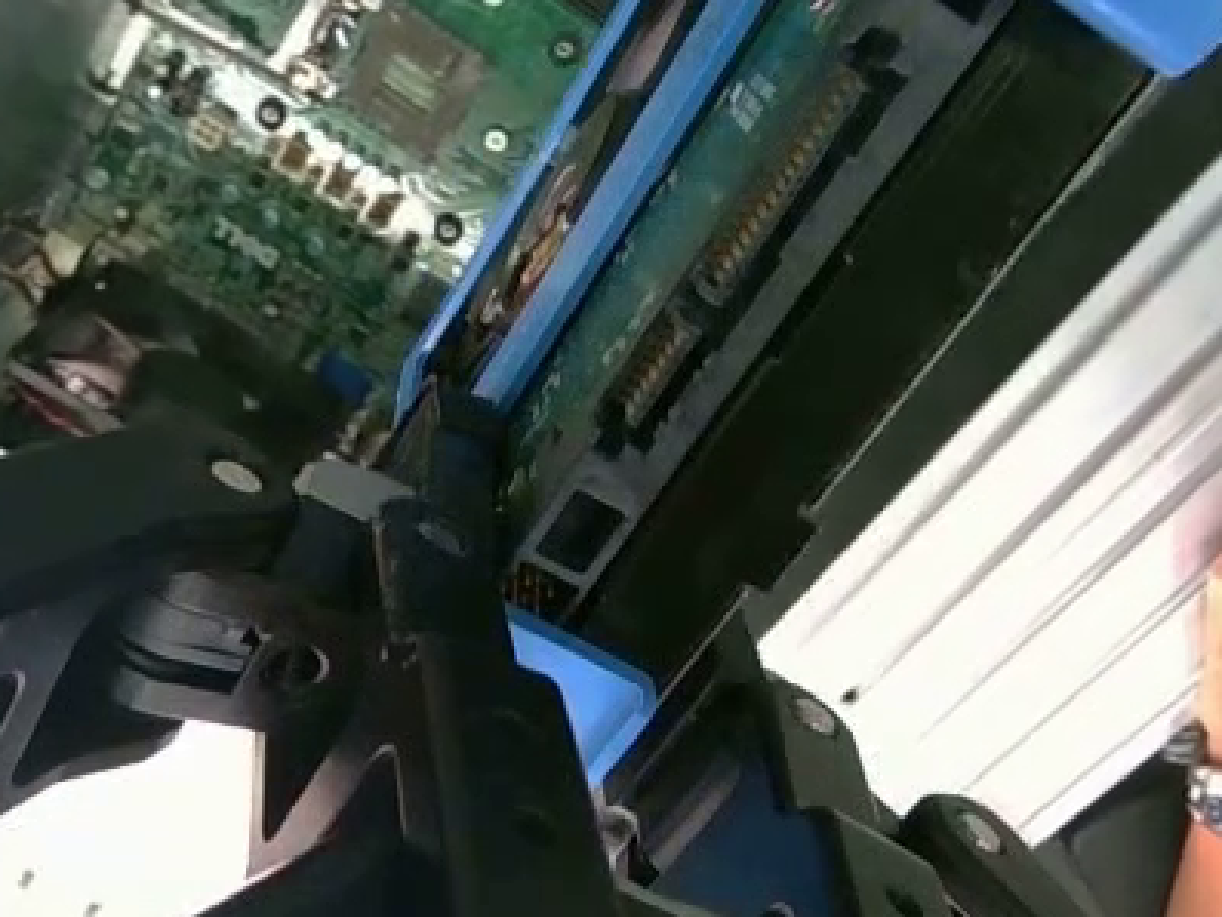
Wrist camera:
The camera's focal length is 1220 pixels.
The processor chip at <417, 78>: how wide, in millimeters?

43 mm.

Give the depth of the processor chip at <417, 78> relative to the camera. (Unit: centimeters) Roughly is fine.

42 cm.

